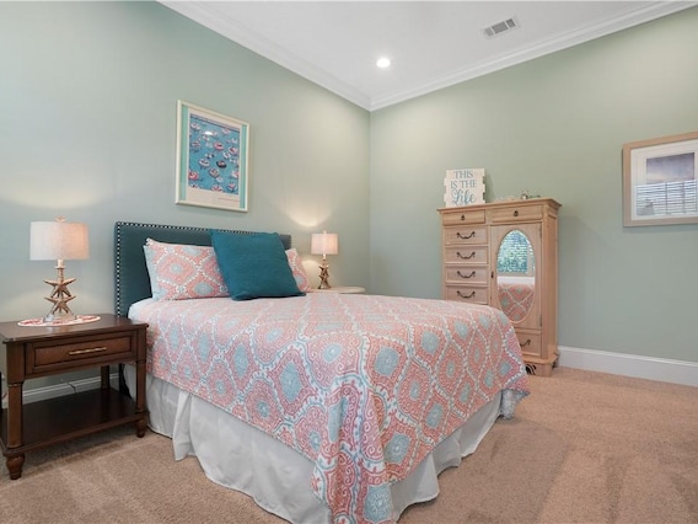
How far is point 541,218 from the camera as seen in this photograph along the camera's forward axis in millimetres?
3138

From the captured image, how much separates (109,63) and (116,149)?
578 mm

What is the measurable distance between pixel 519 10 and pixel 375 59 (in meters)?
1.33

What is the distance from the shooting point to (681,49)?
2.96m

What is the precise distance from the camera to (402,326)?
1478 millimetres

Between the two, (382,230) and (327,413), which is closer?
(327,413)

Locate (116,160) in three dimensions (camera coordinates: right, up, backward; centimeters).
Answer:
(-160, 70, -259)

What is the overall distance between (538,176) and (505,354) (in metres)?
2.16

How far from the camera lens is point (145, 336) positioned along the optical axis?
2022 millimetres

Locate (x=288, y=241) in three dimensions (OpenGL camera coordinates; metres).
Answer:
(-0.59, 0.20, -3.64)

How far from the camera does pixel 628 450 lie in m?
1.88

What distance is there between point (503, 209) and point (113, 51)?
10.6 ft

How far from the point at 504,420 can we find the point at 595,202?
2185 millimetres

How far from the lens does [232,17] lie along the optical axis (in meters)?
3.16

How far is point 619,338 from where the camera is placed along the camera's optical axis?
126 inches

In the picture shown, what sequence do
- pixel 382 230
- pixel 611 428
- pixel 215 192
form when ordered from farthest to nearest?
pixel 382 230 > pixel 215 192 > pixel 611 428

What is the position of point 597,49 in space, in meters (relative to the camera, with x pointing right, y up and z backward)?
(2.18, 1.86, -3.31)

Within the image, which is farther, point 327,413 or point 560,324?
point 560,324

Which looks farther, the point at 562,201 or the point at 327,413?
the point at 562,201

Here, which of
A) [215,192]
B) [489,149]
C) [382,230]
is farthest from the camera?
[382,230]

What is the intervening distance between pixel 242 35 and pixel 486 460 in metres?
3.67

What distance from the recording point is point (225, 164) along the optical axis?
3.24 meters

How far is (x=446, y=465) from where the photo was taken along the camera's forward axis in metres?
1.67
